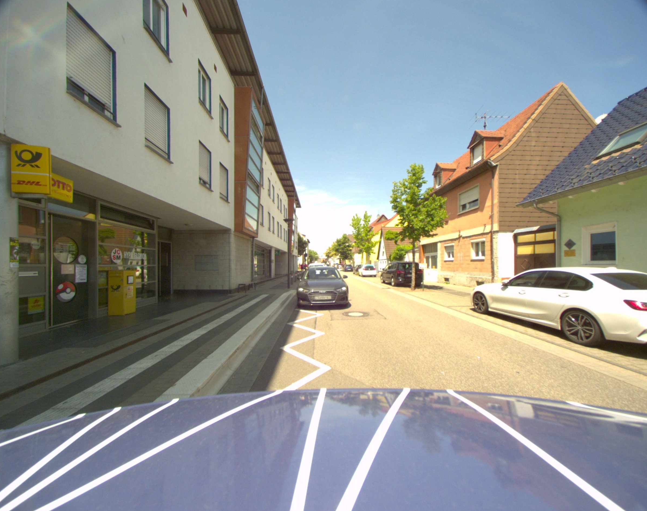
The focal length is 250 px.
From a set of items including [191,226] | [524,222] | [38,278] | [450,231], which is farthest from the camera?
[450,231]

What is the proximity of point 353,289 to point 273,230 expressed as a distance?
32.8ft

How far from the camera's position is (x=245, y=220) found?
39.4 feet

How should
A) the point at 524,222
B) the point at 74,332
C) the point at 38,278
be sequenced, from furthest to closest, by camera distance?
the point at 524,222 → the point at 74,332 → the point at 38,278

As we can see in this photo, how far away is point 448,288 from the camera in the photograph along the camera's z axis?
16.5 meters

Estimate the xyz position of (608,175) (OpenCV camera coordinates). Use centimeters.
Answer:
(883, -245, 772)

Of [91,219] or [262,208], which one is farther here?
[262,208]

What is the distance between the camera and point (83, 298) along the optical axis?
5.98 metres

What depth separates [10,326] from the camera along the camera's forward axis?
11.1 feet

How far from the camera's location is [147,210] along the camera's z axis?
6783 millimetres

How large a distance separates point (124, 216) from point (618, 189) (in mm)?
14799

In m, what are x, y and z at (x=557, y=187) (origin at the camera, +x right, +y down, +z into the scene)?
(8.83, -2.54, 9.40)

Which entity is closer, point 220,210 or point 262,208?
point 220,210

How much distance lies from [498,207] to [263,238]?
571 inches

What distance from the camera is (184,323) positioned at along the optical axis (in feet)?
21.0

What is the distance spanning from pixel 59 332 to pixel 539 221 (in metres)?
19.2

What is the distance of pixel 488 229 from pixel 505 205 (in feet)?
4.59

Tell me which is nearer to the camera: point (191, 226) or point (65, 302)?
point (65, 302)

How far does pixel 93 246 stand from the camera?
6.15 metres

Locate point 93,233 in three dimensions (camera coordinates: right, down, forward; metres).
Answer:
(-5.72, -0.54, 6.15)

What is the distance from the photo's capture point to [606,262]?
831 centimetres

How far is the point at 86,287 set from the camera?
6.02 metres

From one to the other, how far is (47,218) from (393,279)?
15.8m
